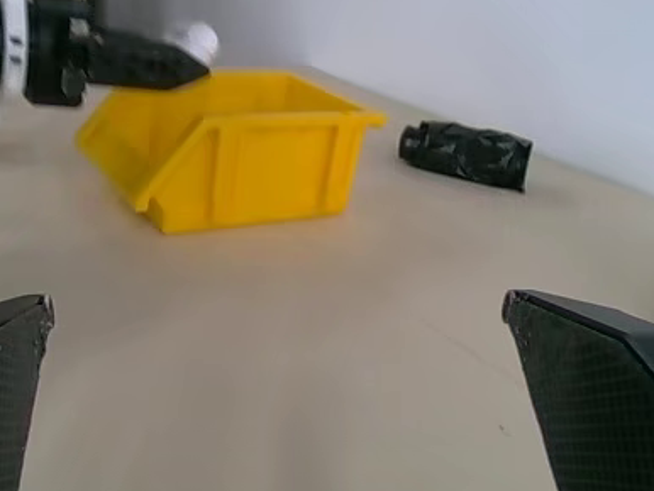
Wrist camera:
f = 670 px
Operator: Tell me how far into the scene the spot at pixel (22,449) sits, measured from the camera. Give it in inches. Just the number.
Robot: 3.3
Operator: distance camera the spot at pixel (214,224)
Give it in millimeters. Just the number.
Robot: 438
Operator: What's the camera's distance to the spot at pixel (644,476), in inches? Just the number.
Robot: 2.8
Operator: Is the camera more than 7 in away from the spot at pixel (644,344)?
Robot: No
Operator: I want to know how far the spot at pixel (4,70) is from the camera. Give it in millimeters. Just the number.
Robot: 350
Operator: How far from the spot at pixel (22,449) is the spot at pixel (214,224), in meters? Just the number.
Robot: 0.357
